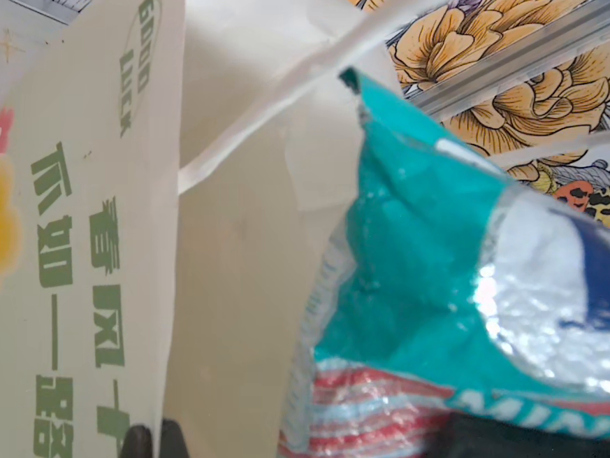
(1) I'd like the distance from the camera to the surface at column 444, row 77. Give it in meters. Answer in a sentence.
Solution: Along the camera's viewing axis, the surface at column 444, row 77 is 0.801 m out.
(2) So is the surface at column 457, row 117 further from the camera than 0.5 m, would you say? Return a boolean.
Solution: True
(3) Which object, the surface at column 567, row 77 or the surface at column 411, row 365, has more distance to the camera? Answer in a sentence.
Solution: Comparing how far the surface at column 567, row 77 and the surface at column 411, row 365 are from the camera, the farther is the surface at column 567, row 77.
(4) what's the real distance the surface at column 411, row 365 to the surface at column 444, row 77
Give it in meters. Answer in a sentence.
Solution: The estimated distance from the surface at column 444, row 77 to the surface at column 411, row 365 is 0.763 m.
(5) Give me the range from the camera to the surface at column 38, row 199. Give it in meters. Answer in a sentence.
Solution: The surface at column 38, row 199 appears at a camera distance of 0.127 m.
